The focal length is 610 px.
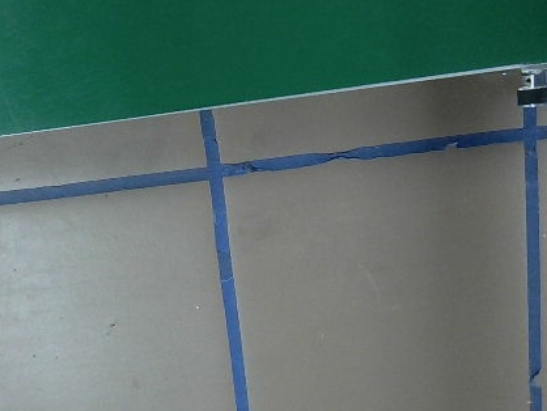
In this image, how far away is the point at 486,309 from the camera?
493 millimetres

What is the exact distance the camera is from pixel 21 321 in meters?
0.460

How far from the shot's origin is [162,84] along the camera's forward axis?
369 mm

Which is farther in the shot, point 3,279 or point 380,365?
point 380,365

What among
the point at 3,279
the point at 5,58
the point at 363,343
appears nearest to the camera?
the point at 5,58

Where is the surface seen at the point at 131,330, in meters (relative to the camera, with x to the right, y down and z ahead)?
(-0.111, 0.098, 0.469)

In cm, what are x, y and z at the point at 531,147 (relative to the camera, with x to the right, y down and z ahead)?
(19.3, -4.4, 47.4)

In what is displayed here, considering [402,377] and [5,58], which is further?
[402,377]

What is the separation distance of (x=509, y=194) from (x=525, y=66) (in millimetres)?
121

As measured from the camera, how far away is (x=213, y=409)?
0.486m

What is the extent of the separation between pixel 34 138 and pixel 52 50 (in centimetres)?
10.0

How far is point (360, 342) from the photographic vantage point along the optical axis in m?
0.488

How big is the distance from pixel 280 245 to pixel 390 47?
16.9 cm

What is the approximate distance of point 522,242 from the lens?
1.595 ft

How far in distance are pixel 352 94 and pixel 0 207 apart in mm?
276

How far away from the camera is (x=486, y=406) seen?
1.664 feet

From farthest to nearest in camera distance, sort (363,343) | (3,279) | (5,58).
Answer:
(363,343), (3,279), (5,58)

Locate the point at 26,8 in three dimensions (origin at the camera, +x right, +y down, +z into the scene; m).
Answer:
(-0.147, -0.117, 0.354)

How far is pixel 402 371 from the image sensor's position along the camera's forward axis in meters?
0.495

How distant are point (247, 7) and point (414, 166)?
0.595 feet

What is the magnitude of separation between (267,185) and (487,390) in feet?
0.810

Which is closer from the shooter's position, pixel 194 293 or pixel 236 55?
pixel 236 55

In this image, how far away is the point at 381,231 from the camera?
47.4 centimetres
